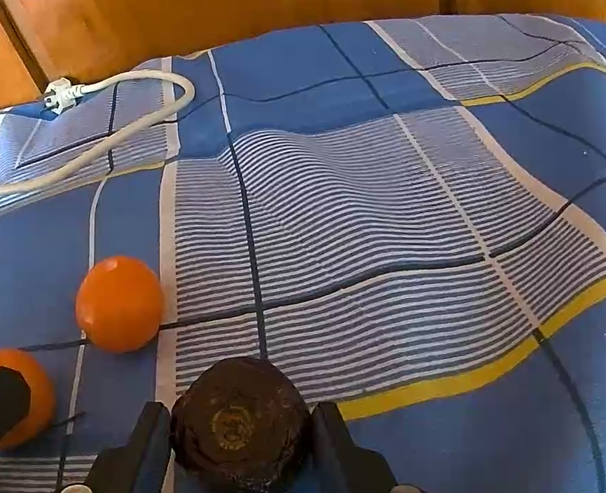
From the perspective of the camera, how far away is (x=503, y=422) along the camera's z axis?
0.375ft

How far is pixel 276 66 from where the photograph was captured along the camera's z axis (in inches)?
11.45

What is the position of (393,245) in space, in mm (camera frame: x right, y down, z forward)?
(37, -1, 173)

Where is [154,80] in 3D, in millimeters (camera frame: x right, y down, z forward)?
(-108, -129, 297)

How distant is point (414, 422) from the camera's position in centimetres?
12.3

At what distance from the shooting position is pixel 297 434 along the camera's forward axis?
0.332 feet

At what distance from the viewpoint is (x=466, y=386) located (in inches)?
5.02

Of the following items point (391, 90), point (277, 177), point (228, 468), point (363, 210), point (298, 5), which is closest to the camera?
point (228, 468)

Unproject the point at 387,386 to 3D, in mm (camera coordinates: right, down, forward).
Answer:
(28, 44, 133)

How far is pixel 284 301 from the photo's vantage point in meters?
0.163

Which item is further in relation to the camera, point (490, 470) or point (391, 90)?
point (391, 90)

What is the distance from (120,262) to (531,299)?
0.153 metres

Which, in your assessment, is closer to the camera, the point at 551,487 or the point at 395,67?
the point at 551,487

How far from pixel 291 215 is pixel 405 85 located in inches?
5.21

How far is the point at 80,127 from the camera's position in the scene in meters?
0.274

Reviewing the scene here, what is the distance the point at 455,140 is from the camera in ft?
0.705

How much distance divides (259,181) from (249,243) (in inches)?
1.56

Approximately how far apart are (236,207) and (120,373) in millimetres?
93

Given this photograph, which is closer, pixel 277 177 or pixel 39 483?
pixel 39 483

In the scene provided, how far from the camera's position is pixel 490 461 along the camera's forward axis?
10.7 cm

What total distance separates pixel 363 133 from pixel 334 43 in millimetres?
124

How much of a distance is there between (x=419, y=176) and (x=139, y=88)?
21.6 centimetres

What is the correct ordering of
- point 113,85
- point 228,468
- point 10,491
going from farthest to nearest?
point 113,85 > point 10,491 > point 228,468
